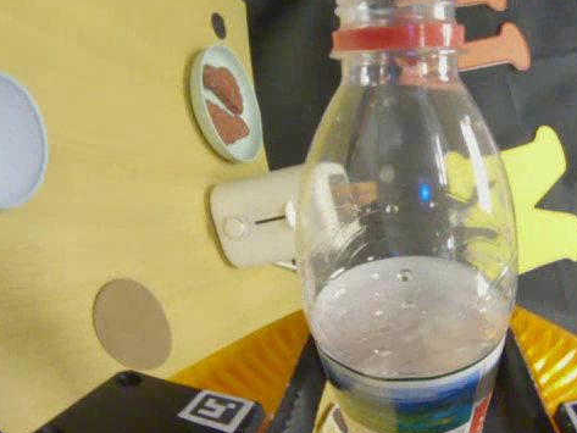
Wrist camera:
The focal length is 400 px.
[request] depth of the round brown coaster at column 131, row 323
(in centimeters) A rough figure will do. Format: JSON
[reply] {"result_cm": 36}
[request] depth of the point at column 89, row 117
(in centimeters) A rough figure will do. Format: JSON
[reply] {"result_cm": 39}
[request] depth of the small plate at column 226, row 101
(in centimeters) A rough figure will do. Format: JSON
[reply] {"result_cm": 65}
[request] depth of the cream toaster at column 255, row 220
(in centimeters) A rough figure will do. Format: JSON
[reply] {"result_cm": 51}
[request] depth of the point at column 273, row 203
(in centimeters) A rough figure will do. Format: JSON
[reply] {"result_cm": 50}
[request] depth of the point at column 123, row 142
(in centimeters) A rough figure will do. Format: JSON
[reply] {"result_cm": 44}
